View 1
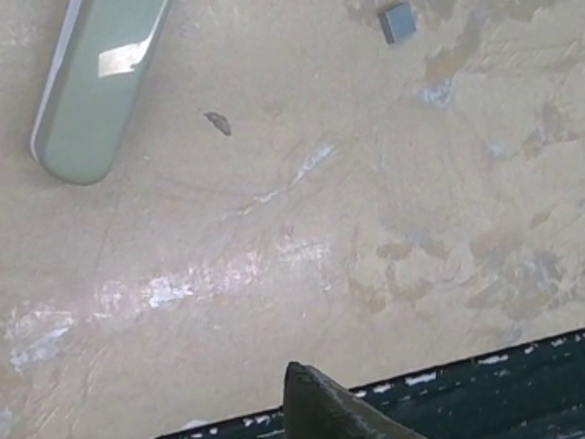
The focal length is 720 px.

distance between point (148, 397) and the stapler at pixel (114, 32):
167mm
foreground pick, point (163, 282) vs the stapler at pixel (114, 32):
the stapler at pixel (114, 32)
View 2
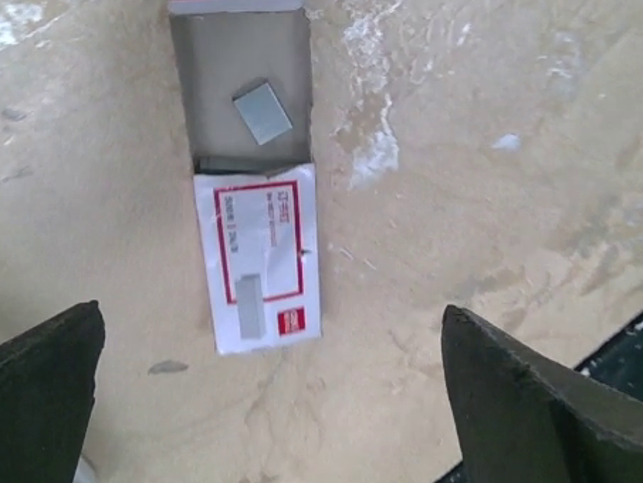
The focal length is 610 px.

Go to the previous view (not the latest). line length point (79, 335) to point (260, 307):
87mm
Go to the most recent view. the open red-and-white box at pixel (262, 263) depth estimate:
204mm
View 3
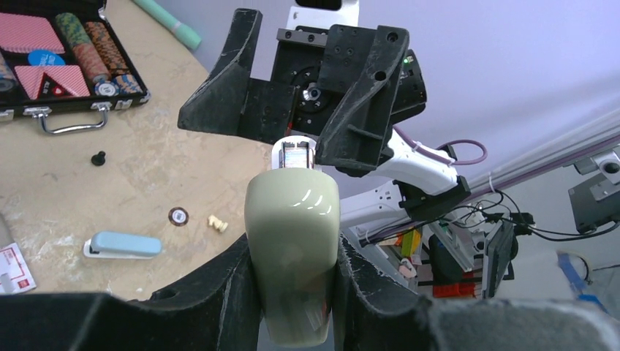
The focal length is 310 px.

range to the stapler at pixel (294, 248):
91mm
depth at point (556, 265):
2572mm
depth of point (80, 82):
568mm
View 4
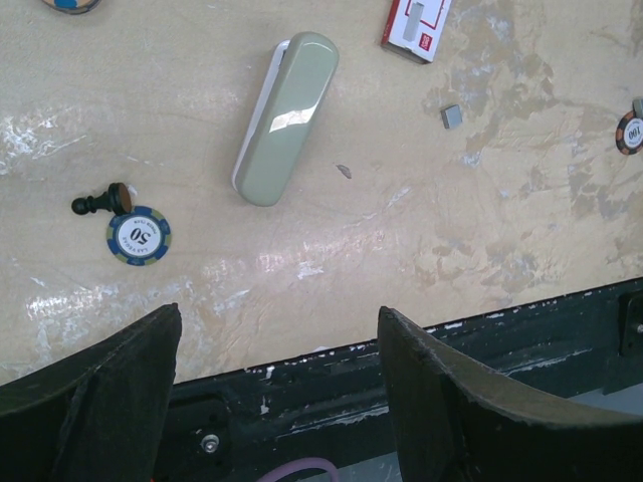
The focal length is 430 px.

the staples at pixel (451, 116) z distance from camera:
337mm
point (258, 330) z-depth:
323mm
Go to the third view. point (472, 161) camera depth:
753mm
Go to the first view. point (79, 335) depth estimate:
304mm
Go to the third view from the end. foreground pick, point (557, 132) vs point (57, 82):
point (57, 82)
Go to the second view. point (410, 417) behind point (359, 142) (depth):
65mm
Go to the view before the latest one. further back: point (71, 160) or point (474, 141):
point (474, 141)
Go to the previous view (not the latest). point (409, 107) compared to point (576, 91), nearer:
point (409, 107)
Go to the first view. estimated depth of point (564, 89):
405mm
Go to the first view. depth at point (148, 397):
323mm
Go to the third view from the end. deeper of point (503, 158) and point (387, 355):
point (387, 355)
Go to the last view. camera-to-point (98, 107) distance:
254mm
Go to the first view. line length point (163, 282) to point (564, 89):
231mm
